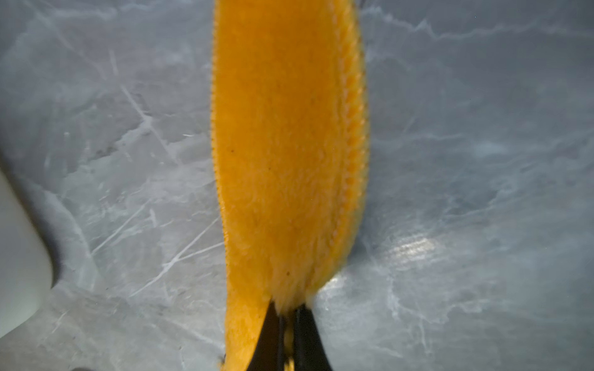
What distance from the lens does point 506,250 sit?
9.7cm

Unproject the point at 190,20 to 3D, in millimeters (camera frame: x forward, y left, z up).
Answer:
(99, 51, 74)

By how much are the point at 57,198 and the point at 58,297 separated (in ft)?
0.280

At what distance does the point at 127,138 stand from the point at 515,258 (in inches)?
8.03

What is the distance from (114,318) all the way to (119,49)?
0.578ft

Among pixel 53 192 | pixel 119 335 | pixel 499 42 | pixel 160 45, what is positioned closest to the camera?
pixel 499 42

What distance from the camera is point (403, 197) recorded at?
100 mm

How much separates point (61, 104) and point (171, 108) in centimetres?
7.9

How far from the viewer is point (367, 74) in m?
0.091

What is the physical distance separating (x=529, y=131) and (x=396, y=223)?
6.0cm

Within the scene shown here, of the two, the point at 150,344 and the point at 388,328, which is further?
the point at 150,344

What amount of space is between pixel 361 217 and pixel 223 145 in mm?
78

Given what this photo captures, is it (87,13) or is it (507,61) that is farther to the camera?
(87,13)

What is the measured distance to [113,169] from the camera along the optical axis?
125 millimetres

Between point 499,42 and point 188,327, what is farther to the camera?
point 188,327

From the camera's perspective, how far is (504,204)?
0.093 metres

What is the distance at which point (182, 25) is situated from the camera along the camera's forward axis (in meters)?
0.100

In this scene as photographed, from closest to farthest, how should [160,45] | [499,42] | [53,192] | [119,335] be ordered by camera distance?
1. [499,42]
2. [160,45]
3. [53,192]
4. [119,335]

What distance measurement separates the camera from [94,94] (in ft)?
0.384

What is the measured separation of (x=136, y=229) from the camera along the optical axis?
0.132 meters

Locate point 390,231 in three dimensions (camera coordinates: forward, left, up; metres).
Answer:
(0.104, -0.045, -0.021)

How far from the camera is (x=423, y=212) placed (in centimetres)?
10.0

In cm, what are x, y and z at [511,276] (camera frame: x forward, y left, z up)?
(9.9, -9.6, -3.8)
